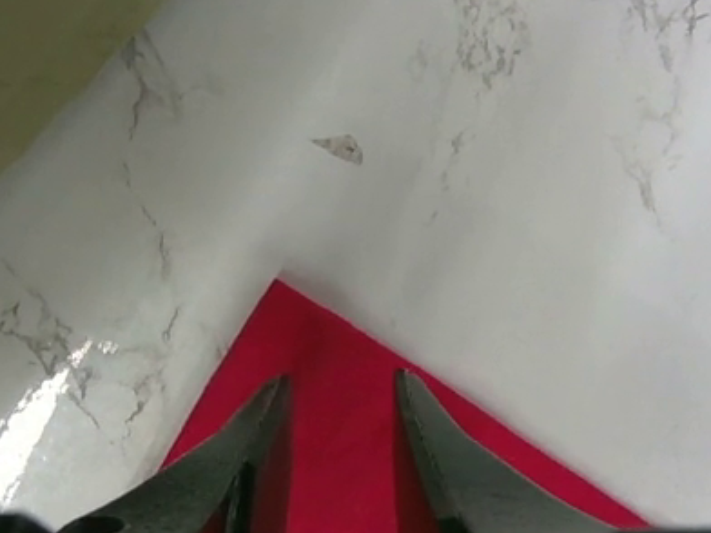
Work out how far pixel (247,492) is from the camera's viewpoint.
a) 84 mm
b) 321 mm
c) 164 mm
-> a)
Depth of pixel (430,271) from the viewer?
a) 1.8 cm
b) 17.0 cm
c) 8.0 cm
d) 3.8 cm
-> b)
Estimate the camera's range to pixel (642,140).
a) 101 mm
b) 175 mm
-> b)
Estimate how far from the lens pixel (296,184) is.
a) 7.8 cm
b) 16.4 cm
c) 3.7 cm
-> b)
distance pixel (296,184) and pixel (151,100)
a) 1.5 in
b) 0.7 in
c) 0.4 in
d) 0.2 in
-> a)
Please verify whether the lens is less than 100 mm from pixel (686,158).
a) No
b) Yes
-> a)
